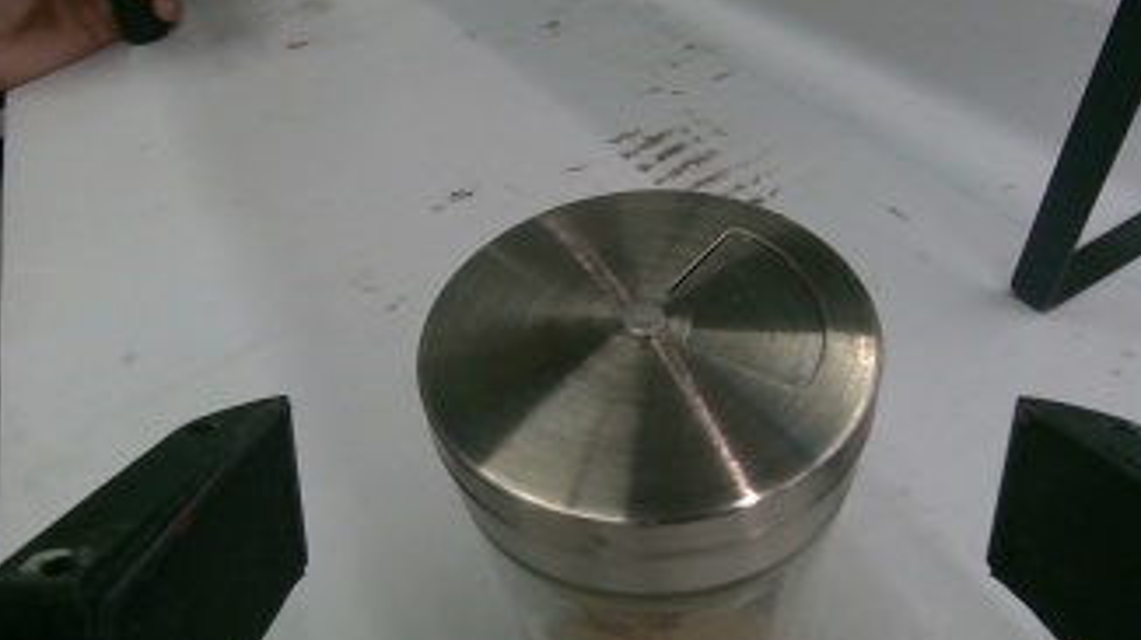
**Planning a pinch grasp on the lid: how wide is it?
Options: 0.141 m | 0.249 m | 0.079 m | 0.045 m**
0.045 m

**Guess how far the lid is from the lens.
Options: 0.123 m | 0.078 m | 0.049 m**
0.078 m

